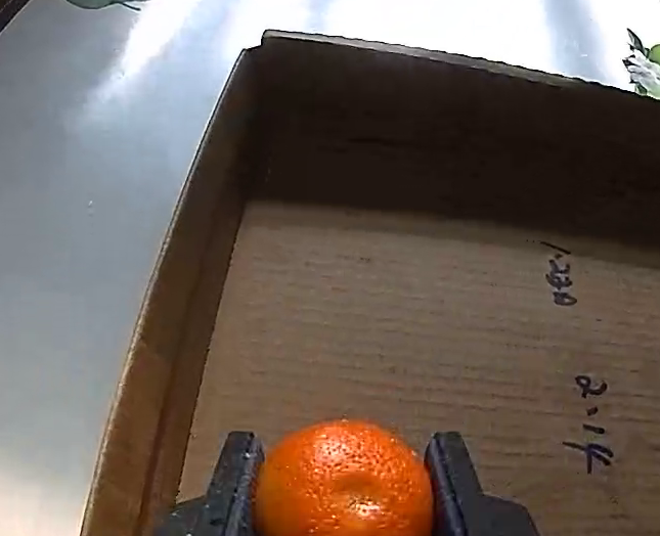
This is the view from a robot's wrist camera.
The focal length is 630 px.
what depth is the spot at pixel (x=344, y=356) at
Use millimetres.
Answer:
163mm or so.
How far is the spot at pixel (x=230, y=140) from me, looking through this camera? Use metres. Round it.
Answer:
Its depth is about 0.17m.
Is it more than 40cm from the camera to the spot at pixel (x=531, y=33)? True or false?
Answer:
false
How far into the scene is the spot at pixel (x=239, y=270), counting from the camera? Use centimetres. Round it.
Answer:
Its depth is about 18cm.
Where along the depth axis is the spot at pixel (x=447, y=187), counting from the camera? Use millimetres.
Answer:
Roughly 196mm.
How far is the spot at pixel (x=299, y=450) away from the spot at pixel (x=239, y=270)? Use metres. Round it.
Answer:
Around 0.08m, point to point.
